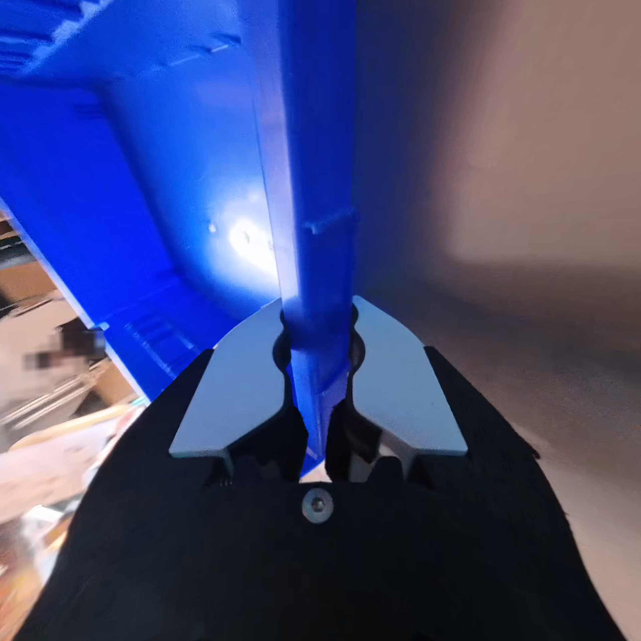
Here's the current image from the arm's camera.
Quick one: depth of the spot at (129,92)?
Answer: 18.5 centimeters.
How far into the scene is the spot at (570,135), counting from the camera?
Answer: I'd say 7.0 centimeters.
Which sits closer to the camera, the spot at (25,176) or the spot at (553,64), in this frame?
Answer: The spot at (553,64) is closest.
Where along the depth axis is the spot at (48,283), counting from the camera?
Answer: That's 145.4 centimeters.
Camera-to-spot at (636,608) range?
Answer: Close to 13.0 centimeters.
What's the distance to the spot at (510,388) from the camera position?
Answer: It's about 11.7 centimeters away.
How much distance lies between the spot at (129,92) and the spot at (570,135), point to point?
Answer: Around 25.2 centimeters, point to point.
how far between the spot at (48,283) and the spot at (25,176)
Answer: My estimate is 176.5 centimeters.
